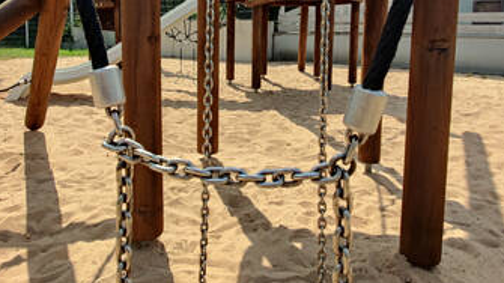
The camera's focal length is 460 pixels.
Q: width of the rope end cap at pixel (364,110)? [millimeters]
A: 47
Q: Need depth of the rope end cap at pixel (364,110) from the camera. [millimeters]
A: 634
